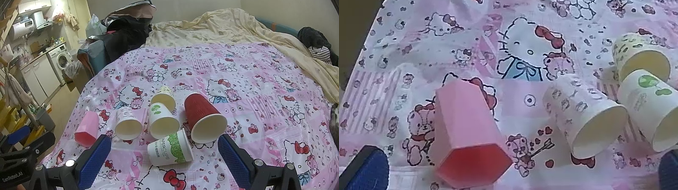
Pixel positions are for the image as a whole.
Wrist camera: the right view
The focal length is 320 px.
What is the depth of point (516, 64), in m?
0.431
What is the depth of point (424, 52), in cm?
41.8
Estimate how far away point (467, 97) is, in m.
0.305
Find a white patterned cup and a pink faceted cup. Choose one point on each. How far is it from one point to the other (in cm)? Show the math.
White patterned cup: pixel (583, 119), depth ~ 28.5 cm
Pink faceted cup: pixel (468, 135), depth ~ 25.8 cm
Gap across the image ~ 10.1 cm
Depth gap = 28.5 - 25.8 = 2.7 cm
Total distance = sqrt(gap across the image**2 + depth gap**2) = sqrt(10.1**2 + 2.7**2) = 10.5 cm
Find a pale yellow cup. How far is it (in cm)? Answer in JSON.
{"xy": [639, 55], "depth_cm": 36.7}
